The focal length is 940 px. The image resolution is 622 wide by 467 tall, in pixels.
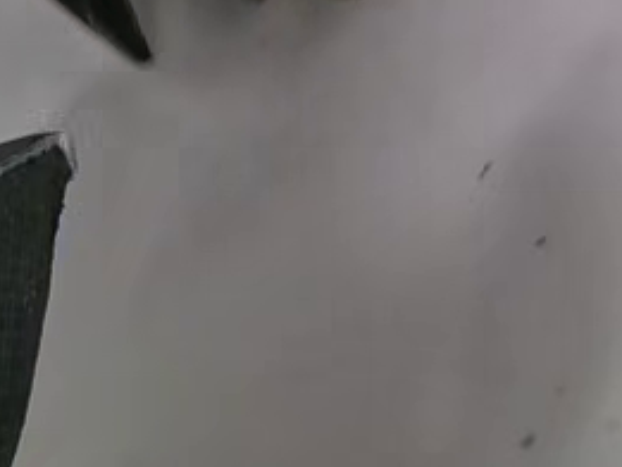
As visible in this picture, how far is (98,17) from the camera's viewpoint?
0.140 m

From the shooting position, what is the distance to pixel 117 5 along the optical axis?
0.466 feet

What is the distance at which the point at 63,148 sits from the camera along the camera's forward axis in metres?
0.103

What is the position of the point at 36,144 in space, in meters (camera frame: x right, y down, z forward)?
(-0.029, -0.009, 0.098)

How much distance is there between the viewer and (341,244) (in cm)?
14.0

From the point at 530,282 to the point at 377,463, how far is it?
1.33 inches

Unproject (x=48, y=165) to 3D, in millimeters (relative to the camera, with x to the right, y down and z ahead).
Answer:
(-27, -7, 98)

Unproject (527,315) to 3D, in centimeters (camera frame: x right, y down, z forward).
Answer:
(3.1, 1.1, 13.5)

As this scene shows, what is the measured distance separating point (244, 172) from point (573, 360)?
2.14 inches

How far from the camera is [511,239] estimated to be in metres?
0.140

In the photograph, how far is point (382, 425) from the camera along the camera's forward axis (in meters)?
0.130

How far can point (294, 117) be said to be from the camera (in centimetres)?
14.7

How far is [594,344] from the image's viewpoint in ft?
0.432

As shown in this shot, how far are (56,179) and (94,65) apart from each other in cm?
5.3

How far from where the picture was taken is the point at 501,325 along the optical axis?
13.5cm

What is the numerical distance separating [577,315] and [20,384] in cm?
7.9
